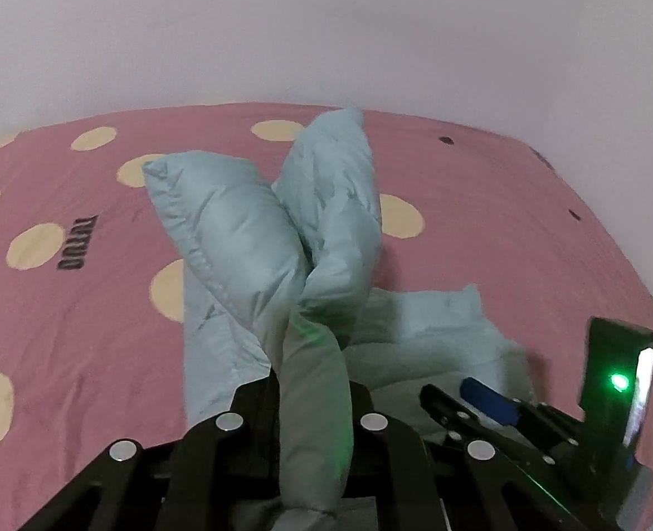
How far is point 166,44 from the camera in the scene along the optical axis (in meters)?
0.62

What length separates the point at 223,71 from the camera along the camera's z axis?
0.70 metres

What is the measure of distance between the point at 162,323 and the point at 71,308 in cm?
12.6

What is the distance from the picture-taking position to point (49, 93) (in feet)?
1.98

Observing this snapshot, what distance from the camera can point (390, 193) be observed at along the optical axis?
572mm

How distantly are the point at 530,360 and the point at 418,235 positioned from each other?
0.804 ft

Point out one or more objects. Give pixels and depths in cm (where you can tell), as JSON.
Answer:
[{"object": "plain white wall", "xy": [303, 12], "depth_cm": 63.4}, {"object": "pale blue quilted puffer jacket", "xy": [248, 246]}]

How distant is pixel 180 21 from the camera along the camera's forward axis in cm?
59.2

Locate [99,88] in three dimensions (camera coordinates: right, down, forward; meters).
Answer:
(-0.566, -0.454, 0.645)

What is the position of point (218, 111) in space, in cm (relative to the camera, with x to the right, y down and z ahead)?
(-24.7, -36.1, 71.5)

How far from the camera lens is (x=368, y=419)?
3.36 inches

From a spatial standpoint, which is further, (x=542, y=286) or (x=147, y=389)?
(x=542, y=286)

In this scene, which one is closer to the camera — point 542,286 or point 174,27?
point 542,286

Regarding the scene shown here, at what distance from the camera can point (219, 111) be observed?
0.72m

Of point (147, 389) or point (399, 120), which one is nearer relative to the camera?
point (147, 389)

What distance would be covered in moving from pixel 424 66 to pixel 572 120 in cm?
53.2

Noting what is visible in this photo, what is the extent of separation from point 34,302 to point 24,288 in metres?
0.04

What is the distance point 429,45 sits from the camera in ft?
2.36
